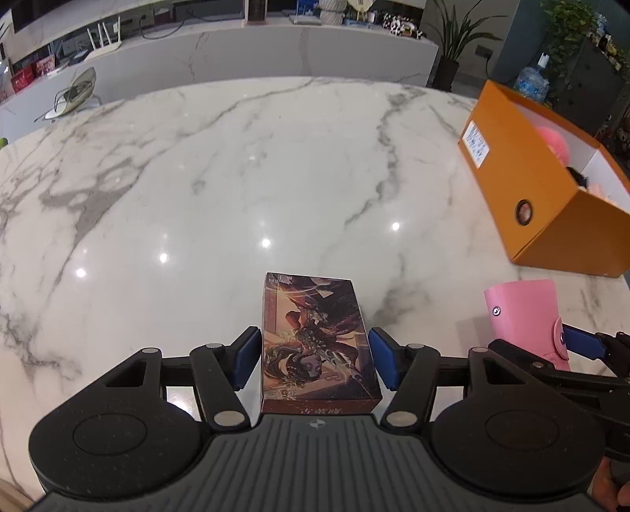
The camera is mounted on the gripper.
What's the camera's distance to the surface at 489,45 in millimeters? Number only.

1440

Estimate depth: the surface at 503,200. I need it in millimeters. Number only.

276

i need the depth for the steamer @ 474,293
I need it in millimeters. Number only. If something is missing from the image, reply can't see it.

can't see it

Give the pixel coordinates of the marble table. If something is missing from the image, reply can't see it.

236,177

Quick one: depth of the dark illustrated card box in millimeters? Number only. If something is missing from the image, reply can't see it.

133

